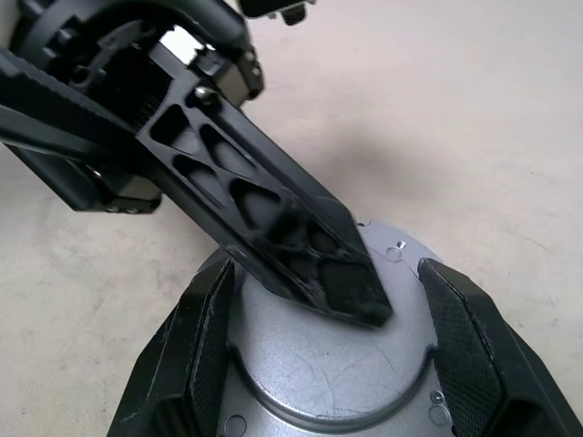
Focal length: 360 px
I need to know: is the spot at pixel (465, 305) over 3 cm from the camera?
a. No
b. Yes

b. Yes

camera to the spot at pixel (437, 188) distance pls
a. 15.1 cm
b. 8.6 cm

a. 15.1 cm

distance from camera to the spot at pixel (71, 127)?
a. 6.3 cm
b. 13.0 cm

a. 6.3 cm

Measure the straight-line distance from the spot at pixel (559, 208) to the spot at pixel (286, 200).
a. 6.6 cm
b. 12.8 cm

b. 12.8 cm

